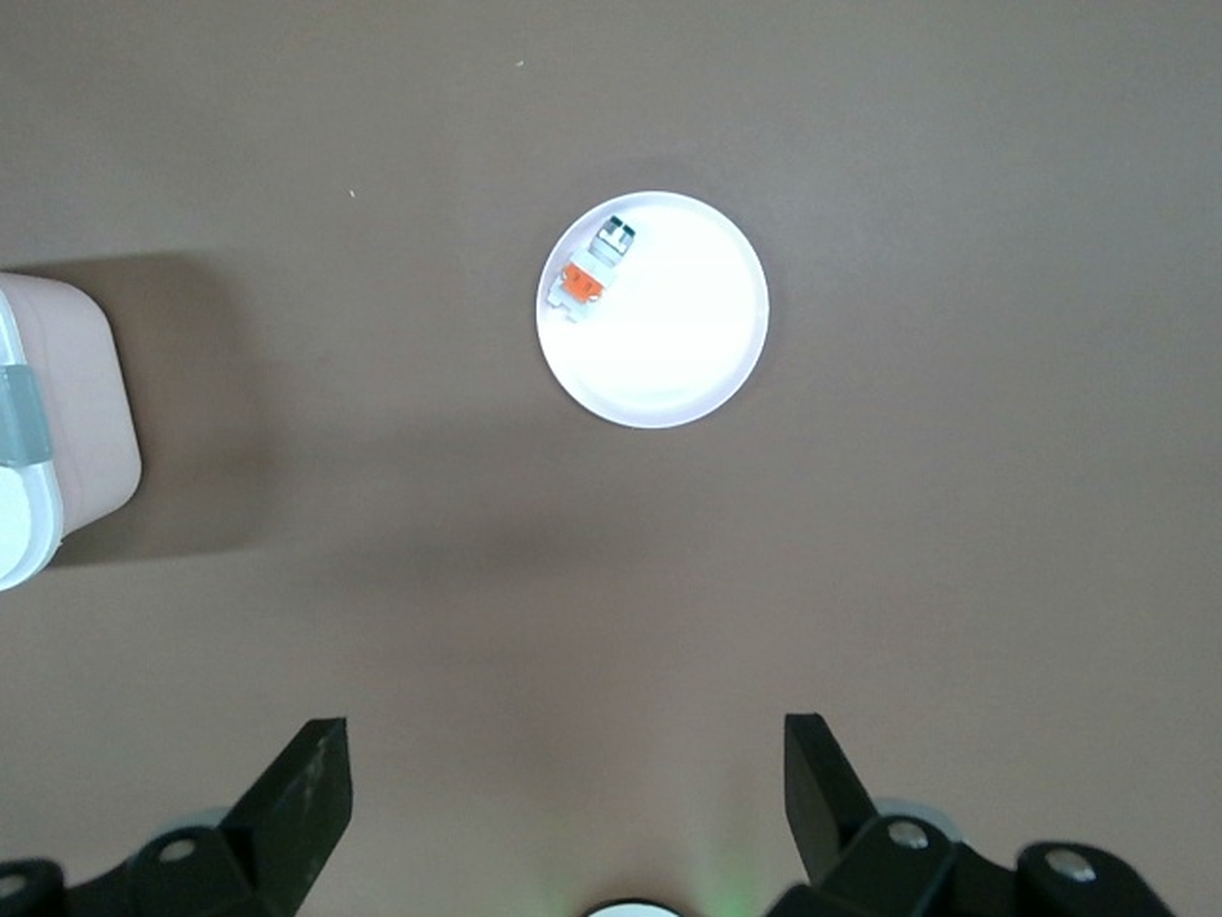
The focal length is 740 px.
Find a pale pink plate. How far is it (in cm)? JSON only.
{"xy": [676, 323], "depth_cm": 60.2}
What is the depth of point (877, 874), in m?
0.096
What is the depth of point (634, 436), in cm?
62.3
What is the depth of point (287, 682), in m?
0.676
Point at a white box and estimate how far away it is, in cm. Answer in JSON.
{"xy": [60, 430], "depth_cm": 52.1}
